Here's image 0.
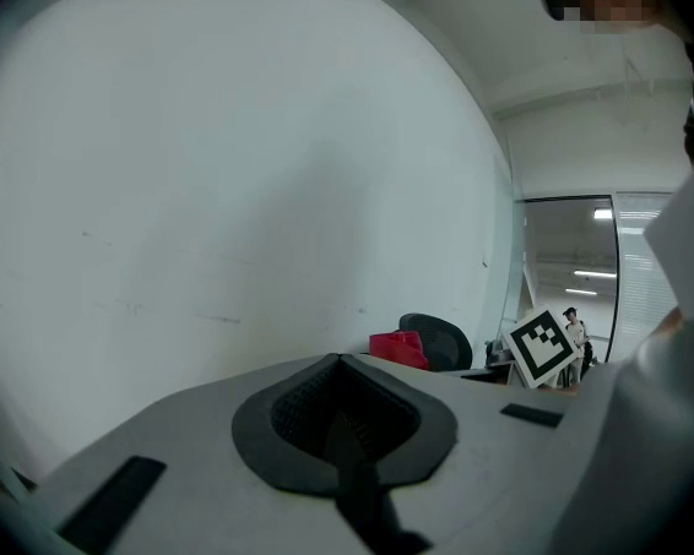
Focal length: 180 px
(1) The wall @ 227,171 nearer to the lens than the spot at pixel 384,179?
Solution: Yes
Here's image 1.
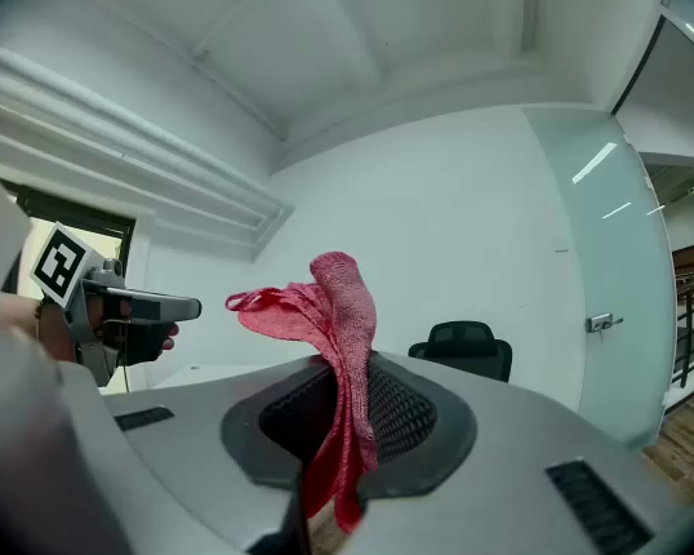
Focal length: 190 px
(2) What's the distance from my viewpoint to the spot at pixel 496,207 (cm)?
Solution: 91.4 cm
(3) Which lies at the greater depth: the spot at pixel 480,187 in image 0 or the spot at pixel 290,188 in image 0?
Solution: The spot at pixel 480,187 in image 0
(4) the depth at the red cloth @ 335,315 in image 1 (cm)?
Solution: 10.2 cm
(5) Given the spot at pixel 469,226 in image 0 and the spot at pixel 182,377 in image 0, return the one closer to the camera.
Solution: The spot at pixel 182,377 in image 0
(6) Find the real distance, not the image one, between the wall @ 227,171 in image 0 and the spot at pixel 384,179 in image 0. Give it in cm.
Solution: 35.4 cm
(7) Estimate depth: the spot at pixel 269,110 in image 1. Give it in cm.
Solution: 173.2 cm
